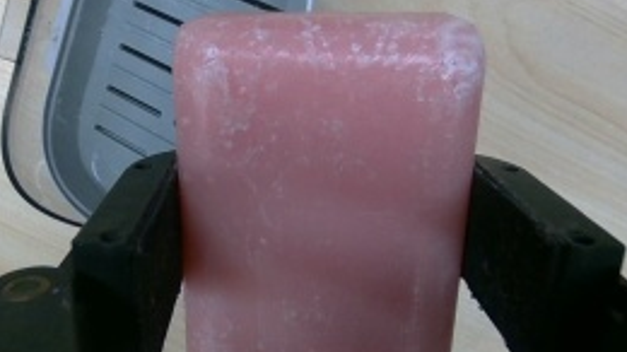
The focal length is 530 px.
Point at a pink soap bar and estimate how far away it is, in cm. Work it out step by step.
Location: (329, 100)
Edges: (184, 212), (464, 212)
Size in the image = 464 - 184 = 280 px
Physical size ≈ 4.5 cm
Distance from the camera = focal length * physical size / size in the image = 530 * 4.5 / 280 = 8.5 cm
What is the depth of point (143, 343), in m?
0.072
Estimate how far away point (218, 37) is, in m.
0.078
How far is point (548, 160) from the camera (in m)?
0.212
